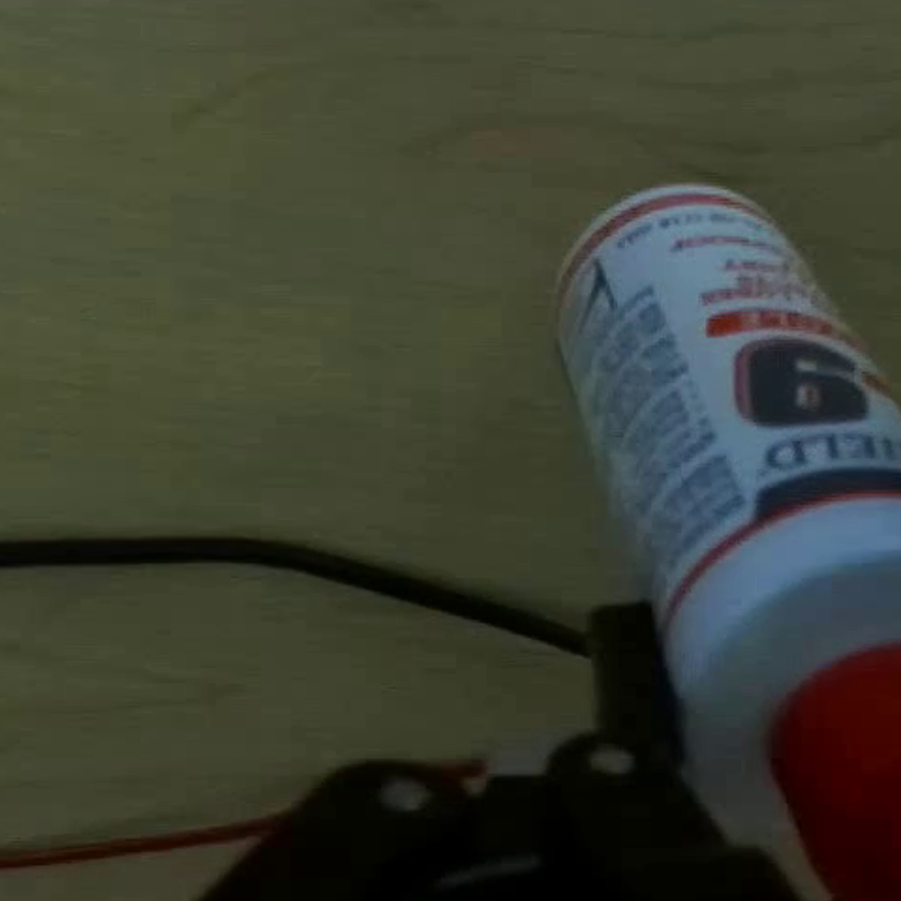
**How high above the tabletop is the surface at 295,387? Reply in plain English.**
Its height is 0 mm.

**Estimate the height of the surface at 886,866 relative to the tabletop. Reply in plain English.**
Its height is 135 mm.

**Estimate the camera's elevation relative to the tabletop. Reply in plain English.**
It's 226 mm up.

